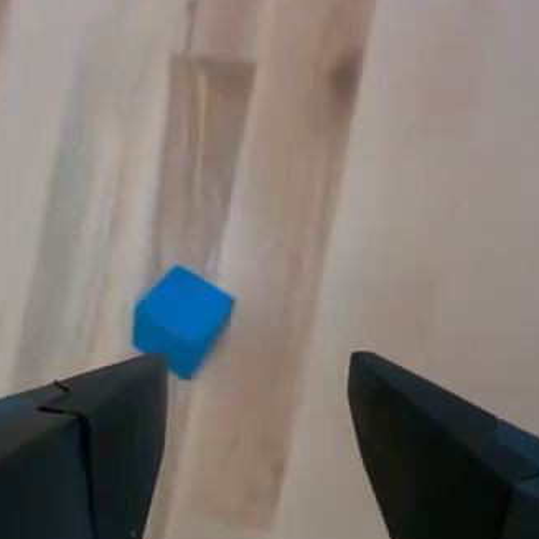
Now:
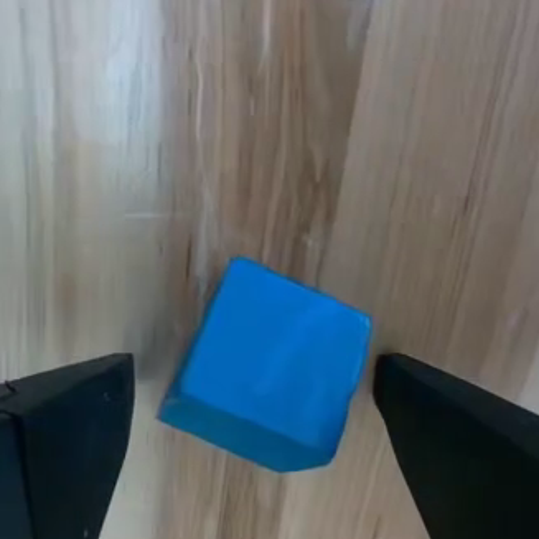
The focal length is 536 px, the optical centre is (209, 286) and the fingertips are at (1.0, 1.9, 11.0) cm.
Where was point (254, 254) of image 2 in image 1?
[185, 263]
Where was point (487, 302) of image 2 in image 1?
[287, 299]
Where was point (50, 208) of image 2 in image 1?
[105, 235]
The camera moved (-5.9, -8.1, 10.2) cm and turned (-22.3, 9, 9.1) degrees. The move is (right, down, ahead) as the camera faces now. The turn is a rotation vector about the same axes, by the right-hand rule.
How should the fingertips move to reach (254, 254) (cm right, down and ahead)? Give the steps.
Match in image 1: (185, 263)
Lens distortion: small
With the camera's turn undone = (185, 263) rotated by (22.3, -9, -9.1) degrees = (70, 48)
Parallax in y = 48 − 254 = -206 px
Pixels from centre = 48 − 286 = -238 px
Depth = (focal length × move down − pixels from centre × move ahead) ÷ parallax = (536 × (-8.1) − (-238) × 10.2) ÷ (-206) = (-4341.6 − (-2427.6)) ÷ (-206) = -1914 ÷ (-206) = 9.3 cm
Right of the camera = (x − centre x) × depth ÷ focal length = (254 − 209) × 9.3 ÷ 536 = 0.8 cm
Down from the camera = (y − centre y) × depth ÷ focal length = (254 − 286) × 9.3 ÷ 536 = -0.6 cm
From the fingertips = (right, down, depth) − fingertips = (0.8, -0.6, 9.3) − (1.0, 1.9, 11.0) = (-0.2, -2.5, -1.7) cm
Between the fingers? no
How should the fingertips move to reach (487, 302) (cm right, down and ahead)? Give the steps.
Match in image 1: (287, 299)
Lens distortion: small
With the camera's turn undone = (287, 299) rotated by (22.3, -9, -9.1) degrees = (188, 76)
Parallax in x = 188 − 487 = -299 px
Pixels from centre = 188 − 209 = -21 px
Depth = (focal length × move right − pixels from centre × move ahead) ÷ parallax = (536 × (-5.9) − (-21) × 10.2) ÷ (-299) = (-3162.4 − (-214.2)) ÷ (-299) = -2948.2 ÷ (-299) = 9.9 cm
Right of the camera = (x − centre x) × depth ÷ focal length = (487 − 209) × 9.9 ÷ 536 = 5.1 cm
Down from the camera = (y − centre y) × depth ÷ focal length = (302 − 286) × 9.9 ÷ 536 = 0.3 cm
From the fingertips = (right, down, depth) − fingertips = (5.1, 0.3, 9.9) − (1.0, 1.9, 11.0) = (4.1, -1.6, -1.1) cm
Between the fingers? no
